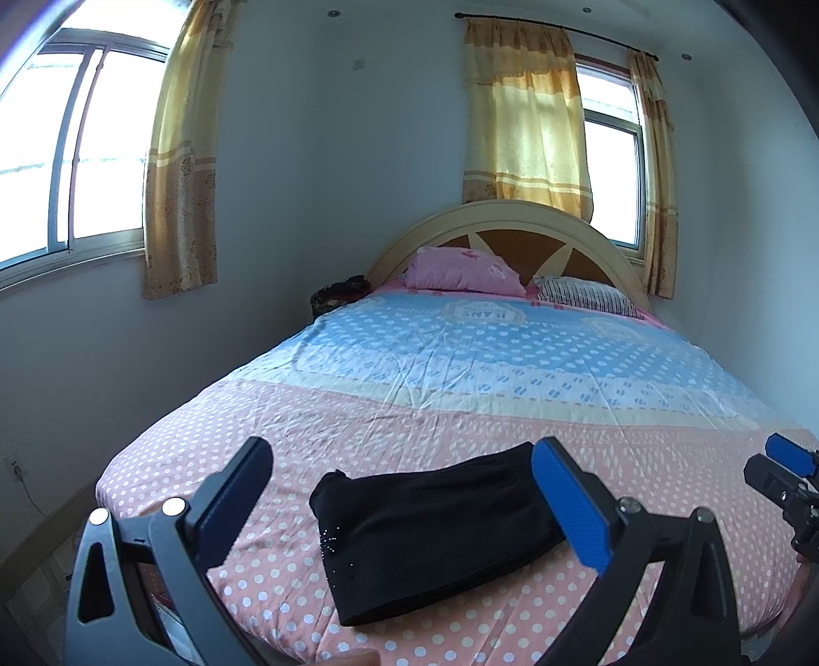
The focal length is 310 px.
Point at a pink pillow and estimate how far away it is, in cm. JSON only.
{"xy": [448, 269], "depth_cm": 152.4}
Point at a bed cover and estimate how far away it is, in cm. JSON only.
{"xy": [399, 380], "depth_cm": 64.8}
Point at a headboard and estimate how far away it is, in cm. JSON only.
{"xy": [538, 239], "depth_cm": 172.9}
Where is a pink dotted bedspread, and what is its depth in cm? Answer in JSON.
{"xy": [271, 581], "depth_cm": 22.3}
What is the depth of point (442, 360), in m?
0.75
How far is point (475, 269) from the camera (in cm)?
150.9
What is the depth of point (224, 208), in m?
1.30
